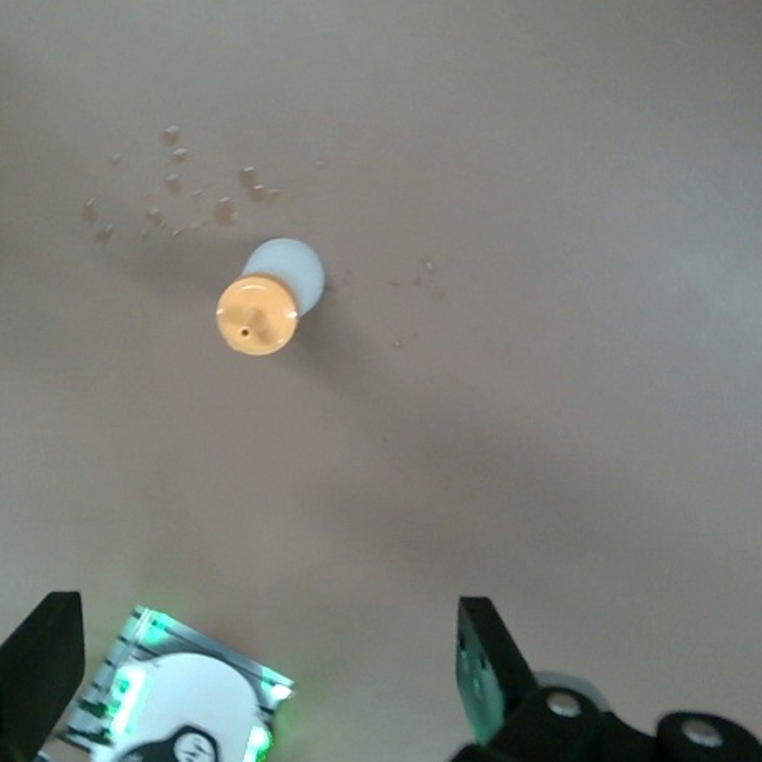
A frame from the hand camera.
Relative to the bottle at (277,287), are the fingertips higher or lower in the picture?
lower
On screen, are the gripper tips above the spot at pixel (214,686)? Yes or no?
yes
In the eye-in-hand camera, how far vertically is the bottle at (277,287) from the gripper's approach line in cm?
up by 8.8 cm
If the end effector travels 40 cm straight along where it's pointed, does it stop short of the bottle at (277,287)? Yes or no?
no
